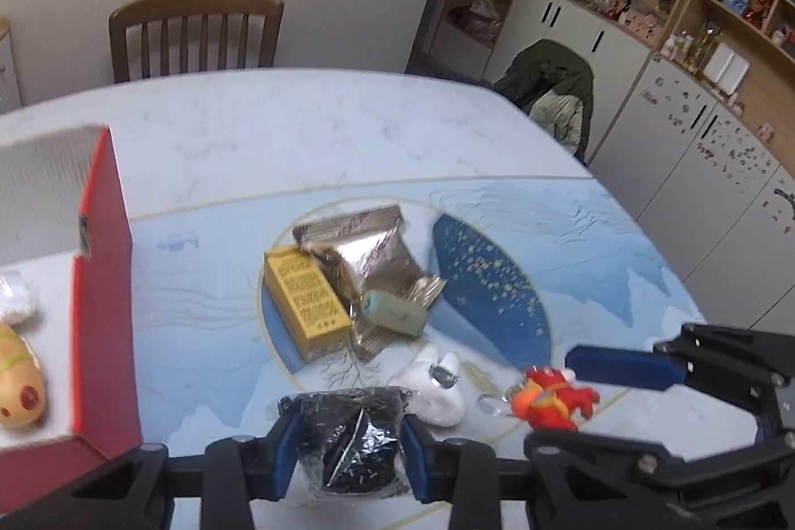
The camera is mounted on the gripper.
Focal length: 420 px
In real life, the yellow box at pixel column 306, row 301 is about 8 cm long.
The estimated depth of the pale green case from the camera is 27 cm.
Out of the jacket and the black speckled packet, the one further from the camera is the jacket.
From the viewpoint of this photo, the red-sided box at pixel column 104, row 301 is 19 cm away.
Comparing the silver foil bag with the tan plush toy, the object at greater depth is the silver foil bag.
